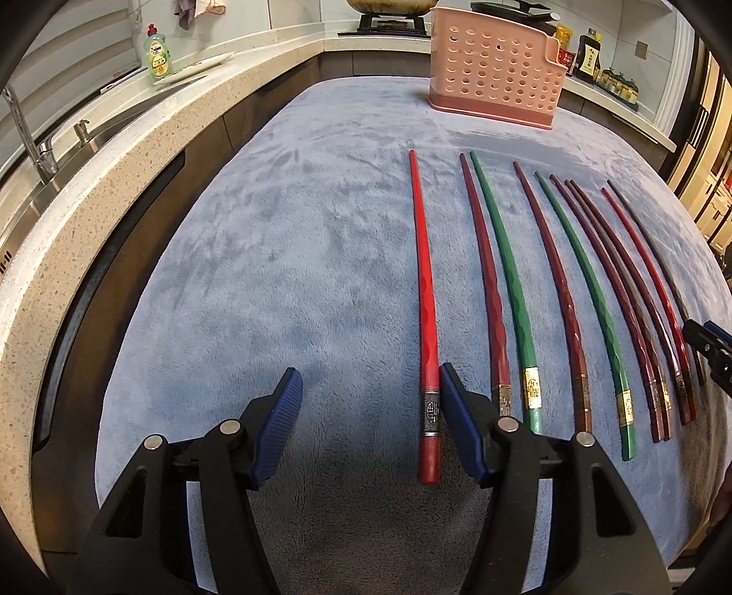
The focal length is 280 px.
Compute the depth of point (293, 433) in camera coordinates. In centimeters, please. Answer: About 10.6 centimeters from the camera.
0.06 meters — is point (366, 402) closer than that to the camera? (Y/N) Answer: N
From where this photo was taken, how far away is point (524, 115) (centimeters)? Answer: It's 27.6 centimeters away.
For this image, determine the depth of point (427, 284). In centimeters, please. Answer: Roughly 14.3 centimeters.
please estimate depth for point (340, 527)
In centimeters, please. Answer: I'd say 8.4 centimeters.
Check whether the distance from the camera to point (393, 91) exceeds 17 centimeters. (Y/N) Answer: Y
